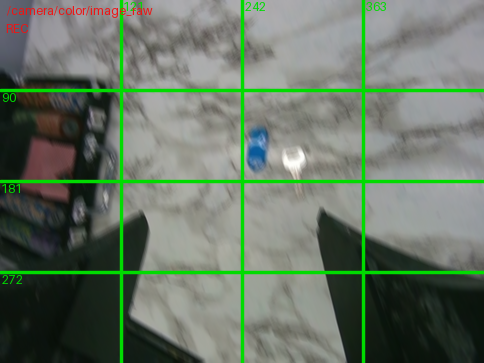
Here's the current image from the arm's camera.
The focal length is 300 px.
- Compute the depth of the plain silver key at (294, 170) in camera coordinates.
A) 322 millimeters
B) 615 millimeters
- A
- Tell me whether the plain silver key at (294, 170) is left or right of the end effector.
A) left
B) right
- B
